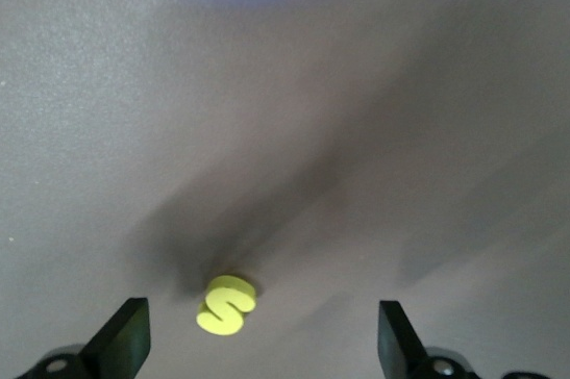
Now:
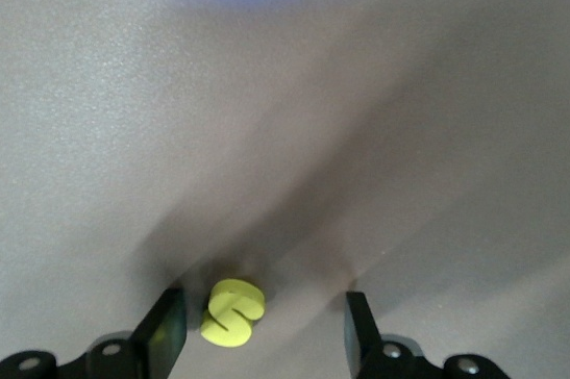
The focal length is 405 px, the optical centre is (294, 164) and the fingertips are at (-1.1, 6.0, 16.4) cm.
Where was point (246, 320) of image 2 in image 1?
[239, 312]
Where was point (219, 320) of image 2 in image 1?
[214, 311]
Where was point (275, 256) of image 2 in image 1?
[271, 252]
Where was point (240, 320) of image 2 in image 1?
[233, 311]
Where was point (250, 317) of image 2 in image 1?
[243, 309]
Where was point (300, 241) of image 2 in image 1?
[294, 239]
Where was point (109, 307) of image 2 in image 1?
[113, 295]
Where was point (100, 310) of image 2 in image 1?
[104, 298]
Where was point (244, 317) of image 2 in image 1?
[237, 309]
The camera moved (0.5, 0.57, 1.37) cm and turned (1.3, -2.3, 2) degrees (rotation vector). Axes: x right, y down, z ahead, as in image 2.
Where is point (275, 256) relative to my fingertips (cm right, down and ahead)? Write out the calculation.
Same point in image 1: (271, 252)
Lens distortion: small, but the parallax is too slight for a reliable depth
Estimated depth ≈ 14.8 cm
Right of the camera = (x - centre x) * depth / focal length = (275 - 294) * 14.8 / 405 = -0.7 cm
Down from the camera = (y - centre y) * depth / focal length = (256 - 164) * 14.8 / 405 = 3.4 cm
Offset = (right, down, depth) - fingertips = (-0.7, 3.4, 14.8) - (-1.1, 6.0, 16.4) = (0.4, -2.6, -1.6) cm
Between the fingers? no
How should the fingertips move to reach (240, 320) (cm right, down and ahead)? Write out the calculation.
Same point in image 1: (233, 311)
Lens distortion: small, but the parallax is too slight for a reliable depth
Estimated depth ≈ 14.5 cm
Right of the camera = (x - centre x) * depth / focal length = (240 - 294) * 14.5 / 405 = -1.9 cm
Down from the camera = (y - centre y) * depth / focal length = (320 - 164) * 14.5 / 405 = 5.6 cm
Offset = (right, down, depth) - fingertips = (-1.9, 5.6, 14.5) - (-1.1, 6.0, 16.4) = (-0.8, -0.4, -1.9) cm
Between the fingers? yes
